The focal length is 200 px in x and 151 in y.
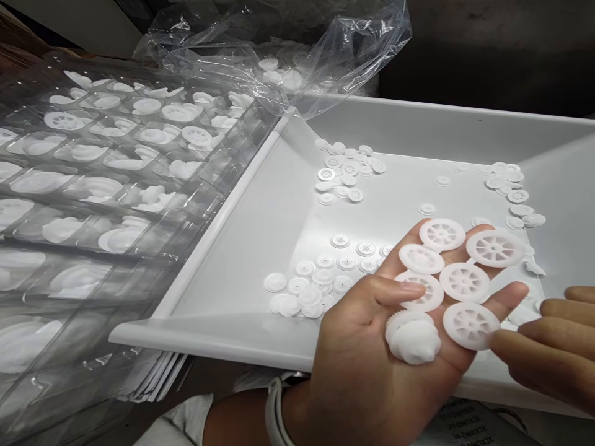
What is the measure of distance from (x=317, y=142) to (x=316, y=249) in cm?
24.3

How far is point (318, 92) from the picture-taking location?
295mm

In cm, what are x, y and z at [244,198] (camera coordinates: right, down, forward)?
(-5.5, -3.6, 24.1)

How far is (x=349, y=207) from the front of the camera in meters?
0.293

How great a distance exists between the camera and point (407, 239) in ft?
0.408

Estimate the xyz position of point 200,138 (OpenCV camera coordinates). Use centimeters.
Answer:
(-10.2, -12.4, 25.1)

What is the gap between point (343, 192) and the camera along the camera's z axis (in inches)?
11.87

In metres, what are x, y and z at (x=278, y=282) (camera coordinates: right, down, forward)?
(-0.019, 0.092, 0.243)

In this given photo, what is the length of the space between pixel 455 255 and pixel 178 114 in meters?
0.342

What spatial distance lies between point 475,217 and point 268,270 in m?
0.307

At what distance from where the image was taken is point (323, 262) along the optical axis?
0.251 m

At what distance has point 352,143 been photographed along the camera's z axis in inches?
13.47

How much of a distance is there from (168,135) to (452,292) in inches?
13.04

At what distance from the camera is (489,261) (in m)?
0.090

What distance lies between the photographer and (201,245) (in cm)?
21.2

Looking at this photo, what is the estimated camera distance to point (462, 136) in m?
0.259

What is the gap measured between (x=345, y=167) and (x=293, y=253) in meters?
0.204
